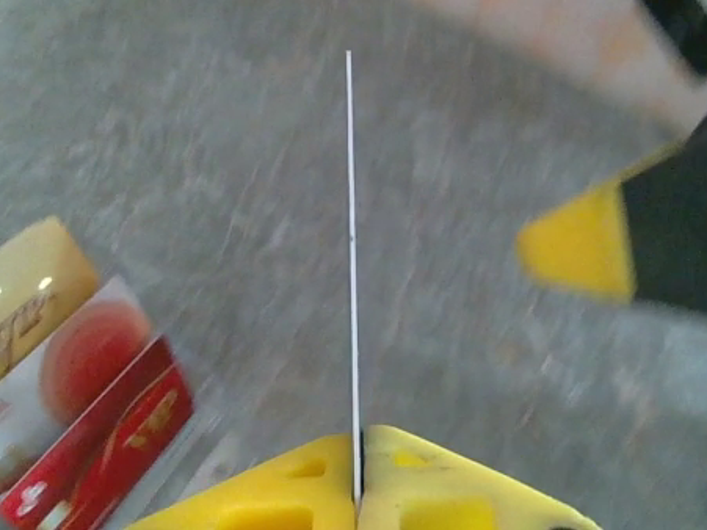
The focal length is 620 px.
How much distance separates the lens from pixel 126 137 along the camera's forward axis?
0.435 metres

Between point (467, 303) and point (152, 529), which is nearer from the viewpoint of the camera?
point (152, 529)

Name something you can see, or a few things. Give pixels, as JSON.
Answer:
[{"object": "credit card", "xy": [351, 242]}]

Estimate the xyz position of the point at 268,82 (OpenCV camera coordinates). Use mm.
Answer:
(-70, -152, 505)

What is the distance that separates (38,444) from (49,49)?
0.359m

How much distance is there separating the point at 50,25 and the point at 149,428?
0.382 metres

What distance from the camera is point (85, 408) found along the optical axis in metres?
0.250

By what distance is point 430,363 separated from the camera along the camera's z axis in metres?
0.372

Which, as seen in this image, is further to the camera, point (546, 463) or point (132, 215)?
point (132, 215)

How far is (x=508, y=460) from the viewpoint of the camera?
0.345m

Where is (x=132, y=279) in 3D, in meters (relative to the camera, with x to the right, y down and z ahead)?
(-0.130, 0.009, 0.366)

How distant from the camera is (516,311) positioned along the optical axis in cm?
40.9

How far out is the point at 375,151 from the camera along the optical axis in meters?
0.478

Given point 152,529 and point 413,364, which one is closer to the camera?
point 152,529

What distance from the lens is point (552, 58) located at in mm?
633

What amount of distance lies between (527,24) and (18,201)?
51.5cm

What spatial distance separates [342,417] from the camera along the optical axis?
34.0cm

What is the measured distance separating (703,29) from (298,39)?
0.414m
